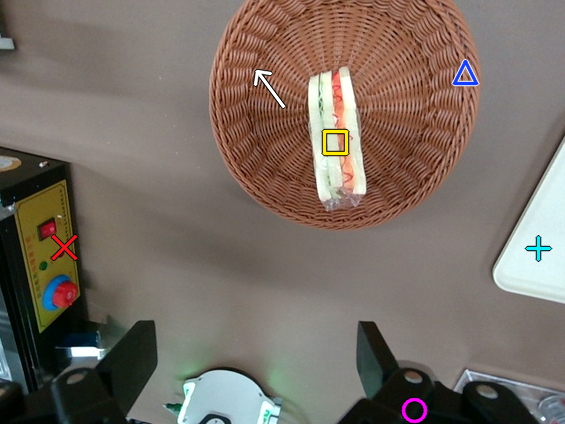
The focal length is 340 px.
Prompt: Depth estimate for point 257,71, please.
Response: Around 16.3 inches.

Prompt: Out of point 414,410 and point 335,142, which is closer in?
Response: Looks like point 414,410.

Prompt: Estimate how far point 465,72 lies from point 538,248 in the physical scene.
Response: About 11.1 inches.

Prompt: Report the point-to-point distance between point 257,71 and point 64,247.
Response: Roughly 16.2 inches in a straight line.

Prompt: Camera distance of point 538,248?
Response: Somewhere near 18.3 inches.

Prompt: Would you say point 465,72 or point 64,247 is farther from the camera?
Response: Point 64,247 is deeper.

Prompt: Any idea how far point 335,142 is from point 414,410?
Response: Estimated: 11.7 inches.

